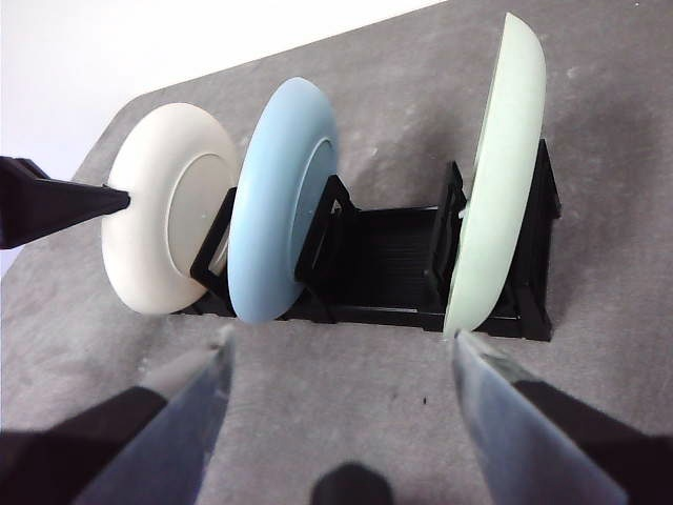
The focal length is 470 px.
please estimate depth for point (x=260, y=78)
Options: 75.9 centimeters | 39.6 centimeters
75.9 centimeters
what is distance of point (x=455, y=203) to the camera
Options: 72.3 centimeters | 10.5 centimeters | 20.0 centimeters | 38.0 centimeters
38.0 centimeters
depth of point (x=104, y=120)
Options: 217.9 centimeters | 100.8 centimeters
100.8 centimeters
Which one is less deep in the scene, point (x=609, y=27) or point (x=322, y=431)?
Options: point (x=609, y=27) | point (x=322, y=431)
point (x=322, y=431)
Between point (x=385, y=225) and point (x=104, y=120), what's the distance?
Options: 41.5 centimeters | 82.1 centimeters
82.1 centimeters
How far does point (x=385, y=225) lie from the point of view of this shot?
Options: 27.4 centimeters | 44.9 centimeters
44.9 centimeters
